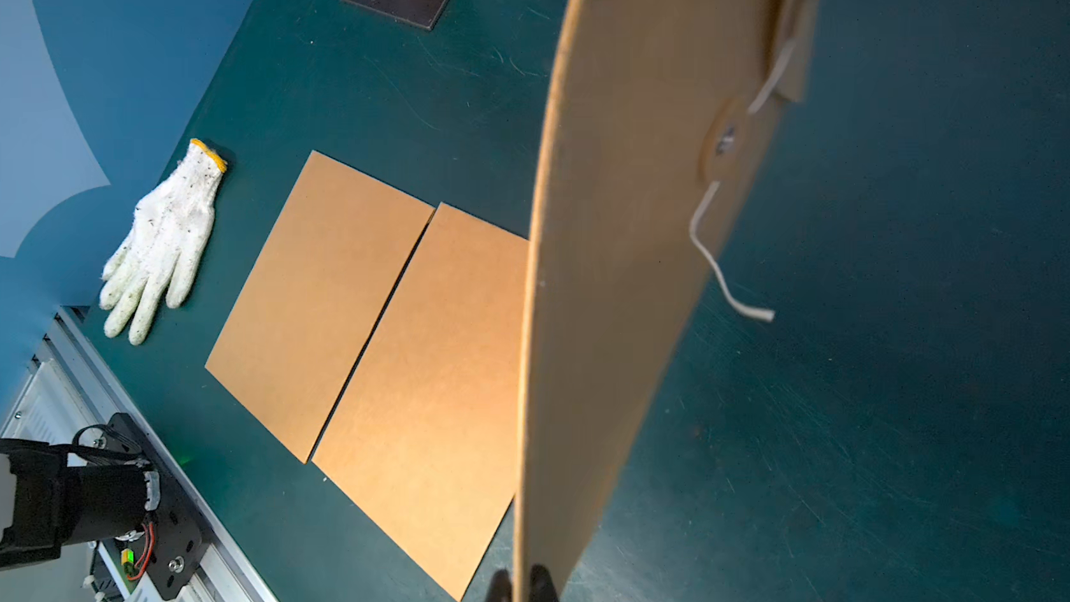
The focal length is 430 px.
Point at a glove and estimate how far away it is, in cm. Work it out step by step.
Pixel: (156, 260)
Edges: (117, 334), (213, 152)
Size in pixels = sqrt((213 - 117)^2 + (334 - 152)^2) = 206 px
Physical size: about 23.2 cm
Depth = focal length * physical size / size in pixels = 430 * 23.2 / 206 = 48.4 cm
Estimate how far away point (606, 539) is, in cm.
27.4
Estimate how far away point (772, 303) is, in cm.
26.5
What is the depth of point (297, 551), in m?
0.36
